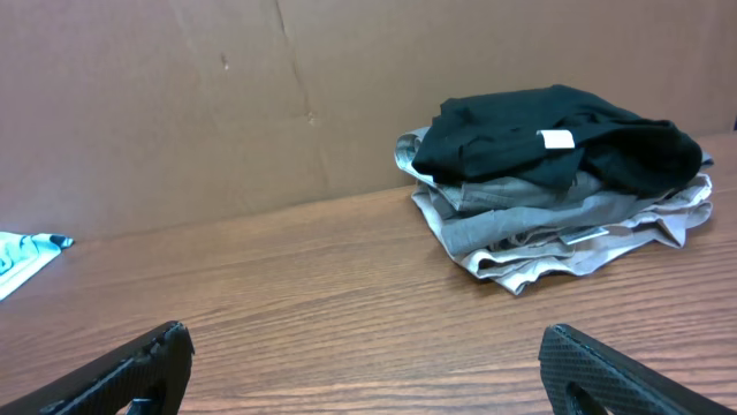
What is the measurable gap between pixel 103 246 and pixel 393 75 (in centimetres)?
59.0

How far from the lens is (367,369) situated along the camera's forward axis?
31.3 centimetres

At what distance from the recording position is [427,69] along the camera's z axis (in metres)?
0.56

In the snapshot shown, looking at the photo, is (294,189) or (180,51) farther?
(294,189)

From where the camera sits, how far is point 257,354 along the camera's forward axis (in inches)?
13.93

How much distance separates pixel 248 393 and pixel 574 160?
1.162 feet

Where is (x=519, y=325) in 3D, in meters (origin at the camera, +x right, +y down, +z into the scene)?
(0.134, 0.103, 0.322)

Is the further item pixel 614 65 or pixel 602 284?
pixel 614 65

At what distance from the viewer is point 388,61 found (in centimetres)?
55.2

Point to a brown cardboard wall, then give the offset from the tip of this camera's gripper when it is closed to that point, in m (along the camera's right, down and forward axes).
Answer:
(173, 104), offset (-0.301, -0.194, 0.488)

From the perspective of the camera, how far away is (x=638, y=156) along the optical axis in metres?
0.34

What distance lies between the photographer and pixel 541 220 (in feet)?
1.14

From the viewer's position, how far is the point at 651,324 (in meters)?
0.29

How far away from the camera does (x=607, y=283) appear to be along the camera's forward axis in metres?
0.34

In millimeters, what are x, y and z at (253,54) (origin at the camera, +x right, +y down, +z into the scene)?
(-165, -224, 550)

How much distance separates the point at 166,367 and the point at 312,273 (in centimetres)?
37.7

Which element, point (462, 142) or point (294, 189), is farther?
point (294, 189)

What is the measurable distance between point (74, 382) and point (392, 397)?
26.1cm
